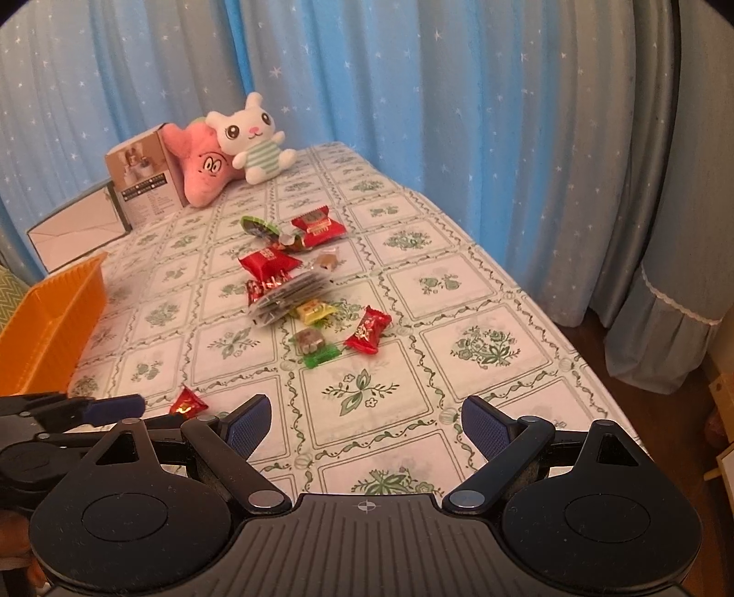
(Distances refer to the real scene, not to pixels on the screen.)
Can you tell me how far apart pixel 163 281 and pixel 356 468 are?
0.377 m

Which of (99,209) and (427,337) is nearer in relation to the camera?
(427,337)

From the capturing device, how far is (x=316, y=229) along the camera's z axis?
1.310ft

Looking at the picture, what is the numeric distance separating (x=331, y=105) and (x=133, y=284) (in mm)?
645

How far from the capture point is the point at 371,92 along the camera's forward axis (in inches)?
29.43

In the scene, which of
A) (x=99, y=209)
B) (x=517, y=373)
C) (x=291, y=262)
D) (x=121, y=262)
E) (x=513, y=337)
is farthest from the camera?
(x=99, y=209)

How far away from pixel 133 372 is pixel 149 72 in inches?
33.94

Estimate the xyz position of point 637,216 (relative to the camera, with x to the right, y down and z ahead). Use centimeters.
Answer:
(89.1, -33.3, 82.6)

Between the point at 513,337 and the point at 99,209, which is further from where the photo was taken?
the point at 99,209

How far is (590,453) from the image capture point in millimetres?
64

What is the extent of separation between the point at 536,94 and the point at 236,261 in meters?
0.902

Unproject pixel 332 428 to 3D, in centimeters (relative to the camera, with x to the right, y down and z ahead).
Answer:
(-2.3, 7.7, 23.0)

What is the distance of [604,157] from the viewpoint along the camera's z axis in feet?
2.444

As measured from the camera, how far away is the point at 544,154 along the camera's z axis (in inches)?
33.84

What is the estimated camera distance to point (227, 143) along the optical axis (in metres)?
0.559

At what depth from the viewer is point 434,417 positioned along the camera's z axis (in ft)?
0.733

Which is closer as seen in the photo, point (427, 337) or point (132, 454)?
point (132, 454)

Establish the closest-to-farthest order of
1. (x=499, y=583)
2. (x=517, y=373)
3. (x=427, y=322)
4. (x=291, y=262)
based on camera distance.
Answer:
1. (x=499, y=583)
2. (x=517, y=373)
3. (x=427, y=322)
4. (x=291, y=262)

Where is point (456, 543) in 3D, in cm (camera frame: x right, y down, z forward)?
(1.5, 3.6, 4.5)

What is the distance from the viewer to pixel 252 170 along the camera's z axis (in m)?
0.588

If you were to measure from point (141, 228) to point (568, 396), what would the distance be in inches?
30.20

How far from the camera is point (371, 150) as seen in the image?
33.81 inches

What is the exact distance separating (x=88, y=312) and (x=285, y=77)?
0.671 m
